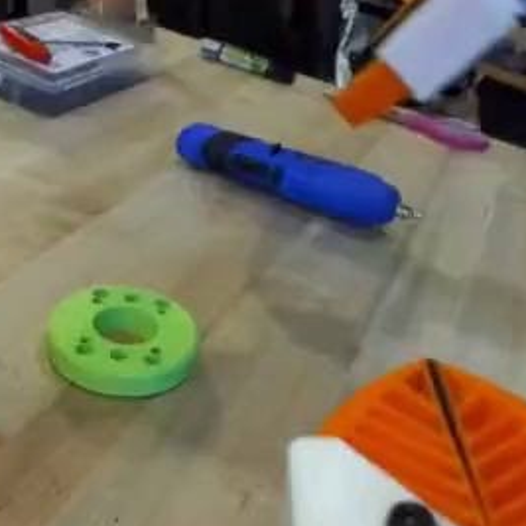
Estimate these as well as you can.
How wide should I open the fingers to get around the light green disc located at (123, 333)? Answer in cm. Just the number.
8.6
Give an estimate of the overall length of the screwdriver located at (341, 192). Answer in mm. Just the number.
233
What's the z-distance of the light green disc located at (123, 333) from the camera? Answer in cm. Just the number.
43.9
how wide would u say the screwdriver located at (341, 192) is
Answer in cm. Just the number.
4.2
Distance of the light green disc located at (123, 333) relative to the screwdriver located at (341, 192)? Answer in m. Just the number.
0.265
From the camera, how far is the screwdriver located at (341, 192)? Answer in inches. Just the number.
24.1
